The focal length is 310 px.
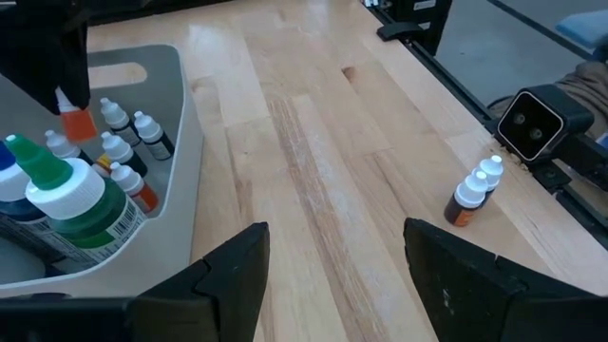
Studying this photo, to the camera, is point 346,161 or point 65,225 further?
point 346,161

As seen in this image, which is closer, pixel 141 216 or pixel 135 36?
pixel 141 216

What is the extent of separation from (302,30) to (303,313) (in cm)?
36.0

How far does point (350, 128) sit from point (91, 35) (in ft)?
1.370

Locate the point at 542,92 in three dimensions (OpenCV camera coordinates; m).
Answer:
(0.177, -0.061, 0.228)

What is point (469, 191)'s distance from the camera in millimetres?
198

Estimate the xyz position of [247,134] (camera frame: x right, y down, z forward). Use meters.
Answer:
(-0.056, -0.038, 0.293)

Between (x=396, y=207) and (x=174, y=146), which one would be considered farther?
(x=174, y=146)

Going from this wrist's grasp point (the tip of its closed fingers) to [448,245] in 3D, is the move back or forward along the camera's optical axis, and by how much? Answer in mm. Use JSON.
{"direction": "back", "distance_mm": 27}

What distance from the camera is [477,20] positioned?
2034 mm

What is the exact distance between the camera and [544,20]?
1.956m

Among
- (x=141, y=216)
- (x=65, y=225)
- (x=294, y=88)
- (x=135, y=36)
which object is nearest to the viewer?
(x=65, y=225)

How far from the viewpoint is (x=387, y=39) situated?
0.384 meters

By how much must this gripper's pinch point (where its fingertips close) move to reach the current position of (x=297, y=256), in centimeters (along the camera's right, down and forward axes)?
(-1.6, 3.8, 10.4)

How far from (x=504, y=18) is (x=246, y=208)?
249.4cm

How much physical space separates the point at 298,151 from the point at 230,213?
0.267 feet

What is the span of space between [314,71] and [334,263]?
229 millimetres

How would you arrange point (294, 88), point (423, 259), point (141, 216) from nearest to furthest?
point (423, 259) → point (141, 216) → point (294, 88)

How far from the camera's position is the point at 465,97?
0.314 meters

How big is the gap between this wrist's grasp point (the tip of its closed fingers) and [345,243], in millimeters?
113

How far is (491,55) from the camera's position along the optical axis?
1763 mm

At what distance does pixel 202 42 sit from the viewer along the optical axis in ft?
1.353

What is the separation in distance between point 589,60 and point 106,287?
86.9 cm

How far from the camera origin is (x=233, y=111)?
0.315 meters

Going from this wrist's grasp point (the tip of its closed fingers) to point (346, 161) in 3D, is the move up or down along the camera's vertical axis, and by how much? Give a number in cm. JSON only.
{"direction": "up", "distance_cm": 3.0}

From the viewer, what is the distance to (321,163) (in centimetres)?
26.5

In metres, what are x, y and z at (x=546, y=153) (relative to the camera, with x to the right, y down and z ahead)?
(0.181, -0.016, 0.230)
